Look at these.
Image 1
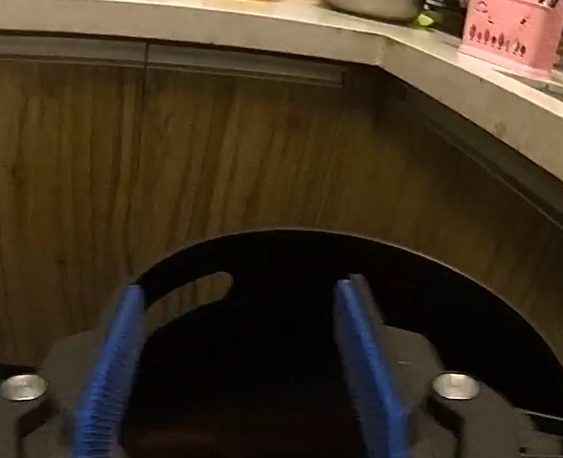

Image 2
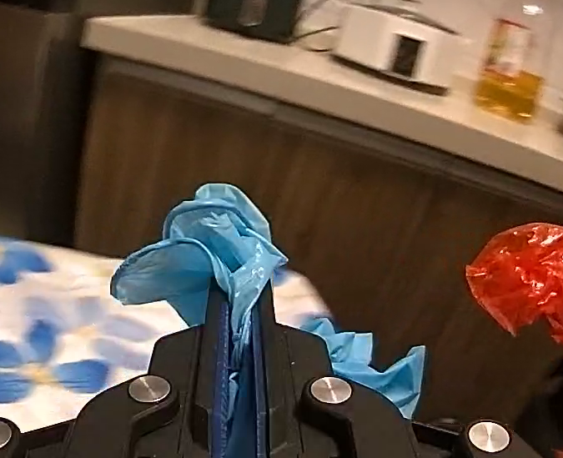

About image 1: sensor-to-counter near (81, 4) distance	59.2 centimetres
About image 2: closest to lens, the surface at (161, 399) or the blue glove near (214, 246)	The surface at (161, 399)
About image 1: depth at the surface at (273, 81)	72.4 centimetres
